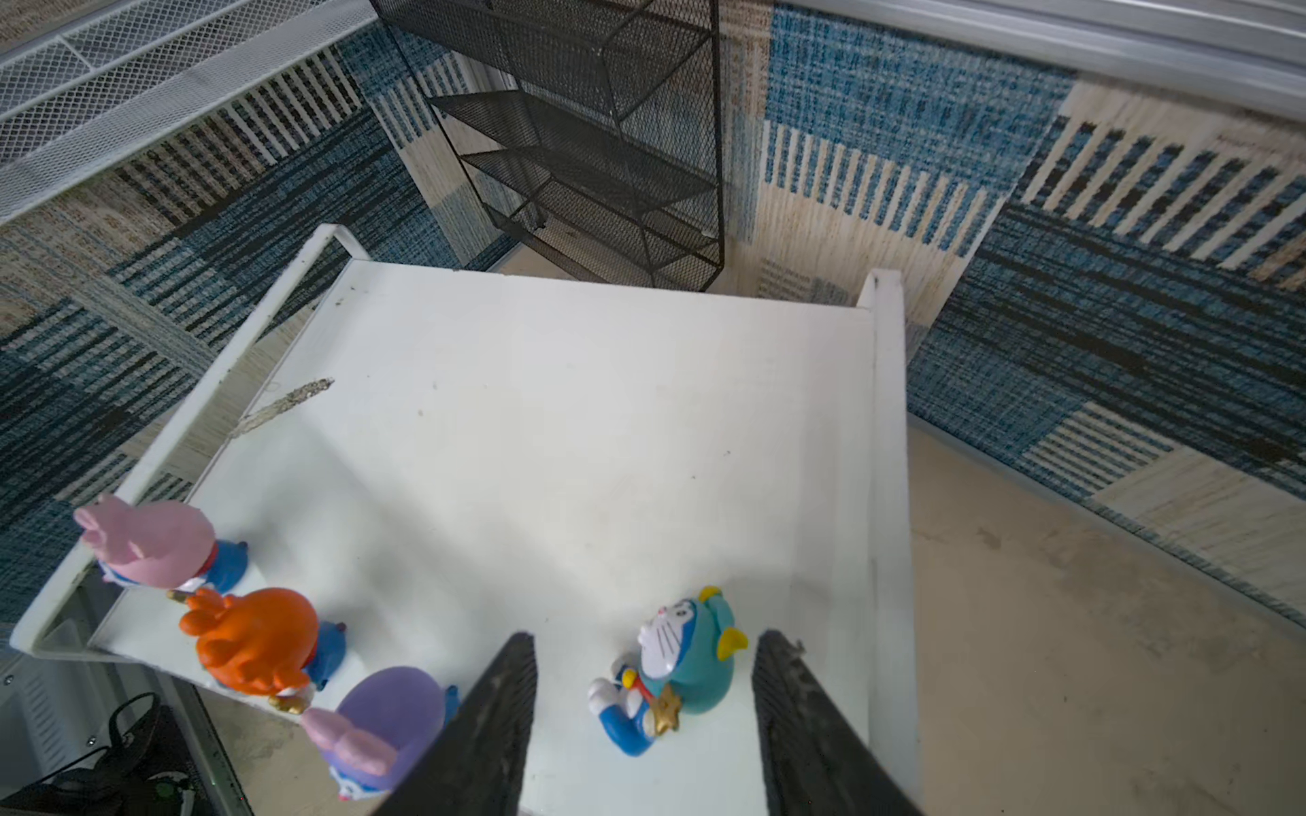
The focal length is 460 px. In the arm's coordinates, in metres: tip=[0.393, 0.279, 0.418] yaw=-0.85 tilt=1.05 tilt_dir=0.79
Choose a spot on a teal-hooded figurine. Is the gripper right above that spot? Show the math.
Teal-hooded figurine: pixel (679, 672)
Going straight down, the gripper lands at: (659, 682)
Offset right in the image ≈ 0.006 m
Offset up in the image ≈ 0.003 m
Image right, in the arm's axes = (cos(yaw), sin(yaw)) = (cos(-0.85), sin(-0.85)) = (0.660, -0.751)
Image up, in the arm's axes = (-sin(yaw), cos(yaw)) = (0.751, 0.660)
Move = offset right × image right + offset up × image up = 0.006 × (0.660, -0.751) + 0.003 × (0.751, 0.660) = (0.006, -0.003) m
New position = tip + move = (0.393, 0.279) + (0.006, -0.003) = (0.399, 0.276) m
Length of the move = √(0.006² + (-0.003)²) = 0.007 m
Lined up (within 0.02 m)? 0.007 < 0.02, so yes
